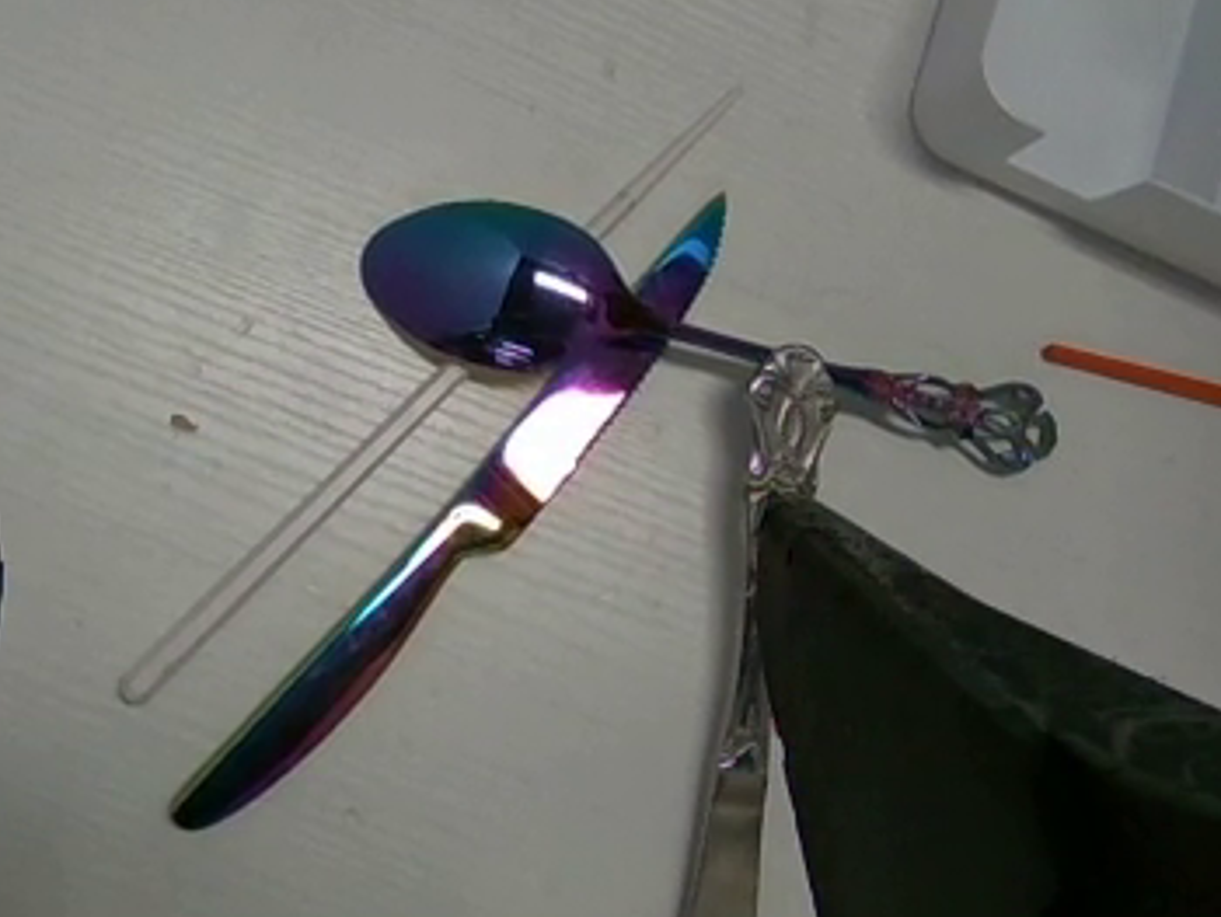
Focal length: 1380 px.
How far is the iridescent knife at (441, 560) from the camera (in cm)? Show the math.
Actual size ≈ 20.2 cm
Edge pixels: (204, 828), (718, 249)
Size in pixels = √((718 - 204)² + (828 - 249)²) = 774 px
Depth = focal length · actual size / size in pixels = 1380 · 20.2 / 774 = 36.0 cm
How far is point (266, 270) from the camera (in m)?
0.35
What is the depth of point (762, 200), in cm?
38.5
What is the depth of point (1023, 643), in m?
0.10
